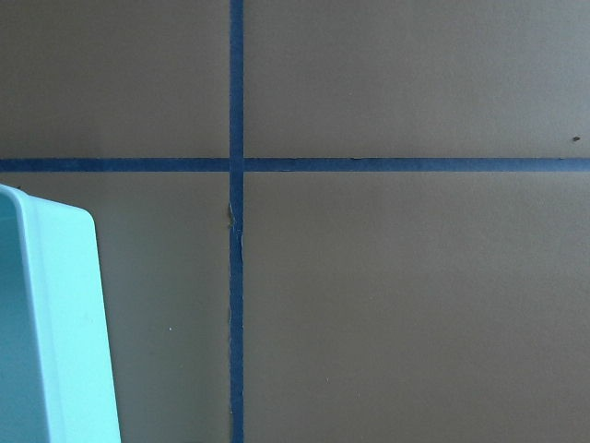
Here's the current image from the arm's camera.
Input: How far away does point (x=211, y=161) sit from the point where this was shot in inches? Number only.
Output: 12.3
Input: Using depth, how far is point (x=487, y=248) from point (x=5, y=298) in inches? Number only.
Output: 14.0
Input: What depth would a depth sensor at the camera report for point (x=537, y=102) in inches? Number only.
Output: 12.6
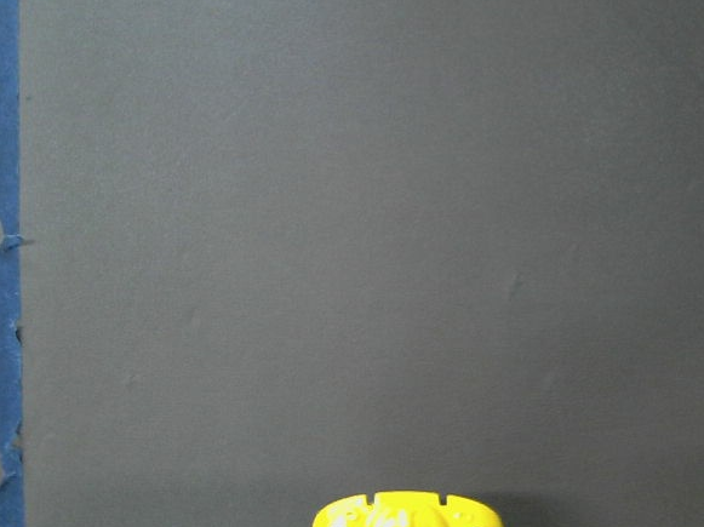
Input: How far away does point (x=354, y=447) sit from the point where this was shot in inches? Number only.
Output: 6.9
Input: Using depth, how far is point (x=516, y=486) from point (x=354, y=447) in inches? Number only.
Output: 2.0
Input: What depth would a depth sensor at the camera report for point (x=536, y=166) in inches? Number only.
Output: 6.9
